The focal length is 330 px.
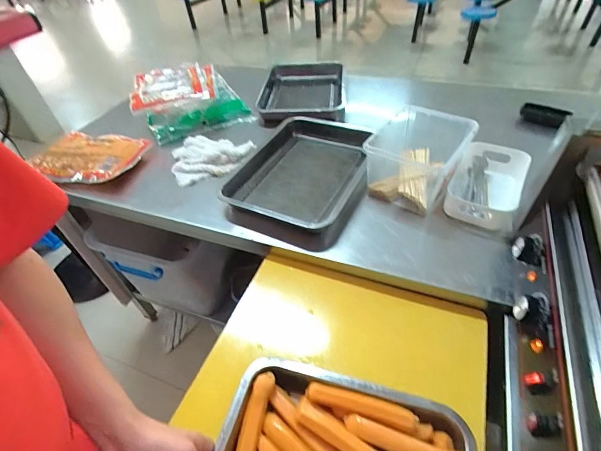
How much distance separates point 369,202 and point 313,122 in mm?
303

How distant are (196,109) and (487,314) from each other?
84.9 cm

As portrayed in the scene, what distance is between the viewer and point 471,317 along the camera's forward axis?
1.833 feet

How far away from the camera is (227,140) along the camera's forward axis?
2.843ft

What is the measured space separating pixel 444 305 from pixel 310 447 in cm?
31.7

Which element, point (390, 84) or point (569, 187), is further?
point (390, 84)

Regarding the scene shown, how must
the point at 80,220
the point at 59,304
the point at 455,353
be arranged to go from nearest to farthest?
1. the point at 59,304
2. the point at 455,353
3. the point at 80,220

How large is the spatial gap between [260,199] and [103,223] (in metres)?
0.837

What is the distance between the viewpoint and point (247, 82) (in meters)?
1.300

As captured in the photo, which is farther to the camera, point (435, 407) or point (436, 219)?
point (436, 219)

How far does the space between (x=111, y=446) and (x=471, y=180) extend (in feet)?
2.481

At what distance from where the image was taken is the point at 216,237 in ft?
2.286

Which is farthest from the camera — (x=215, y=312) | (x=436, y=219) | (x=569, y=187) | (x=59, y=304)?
(x=215, y=312)

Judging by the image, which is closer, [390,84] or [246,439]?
[246,439]

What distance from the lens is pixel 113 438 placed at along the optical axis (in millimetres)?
321

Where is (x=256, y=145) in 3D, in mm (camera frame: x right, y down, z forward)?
(-115, -211, 876)

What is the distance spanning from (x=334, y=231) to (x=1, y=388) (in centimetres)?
53.0

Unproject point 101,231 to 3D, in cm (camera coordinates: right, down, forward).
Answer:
(-75.6, 2.4, 126.7)

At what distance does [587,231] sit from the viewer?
0.429 meters

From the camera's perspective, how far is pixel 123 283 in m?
1.239

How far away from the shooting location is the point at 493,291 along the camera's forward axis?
565mm

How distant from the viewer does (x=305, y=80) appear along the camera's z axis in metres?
1.228

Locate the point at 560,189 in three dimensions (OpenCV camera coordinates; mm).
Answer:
(387, -54, 496)
